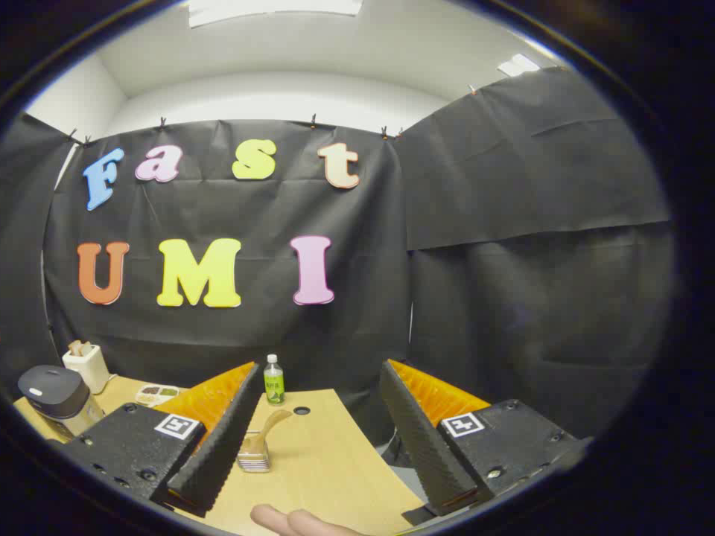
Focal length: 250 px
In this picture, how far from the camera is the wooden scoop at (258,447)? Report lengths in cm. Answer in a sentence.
That's 33.2 cm.
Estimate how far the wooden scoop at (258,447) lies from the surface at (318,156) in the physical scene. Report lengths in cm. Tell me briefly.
122.3 cm or so.
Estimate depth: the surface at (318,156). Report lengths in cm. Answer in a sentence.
I'd say 101.3 cm.
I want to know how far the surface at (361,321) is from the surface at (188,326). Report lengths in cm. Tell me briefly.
Estimated: 70.7 cm.
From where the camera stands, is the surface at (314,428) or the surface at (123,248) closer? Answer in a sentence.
The surface at (314,428) is in front.
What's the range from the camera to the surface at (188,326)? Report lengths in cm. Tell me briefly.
Close to 72.4 cm.
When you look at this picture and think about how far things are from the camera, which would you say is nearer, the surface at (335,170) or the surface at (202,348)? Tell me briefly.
Closer: the surface at (202,348)
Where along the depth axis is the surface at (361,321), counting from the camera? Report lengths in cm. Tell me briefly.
Looks like 99.9 cm.
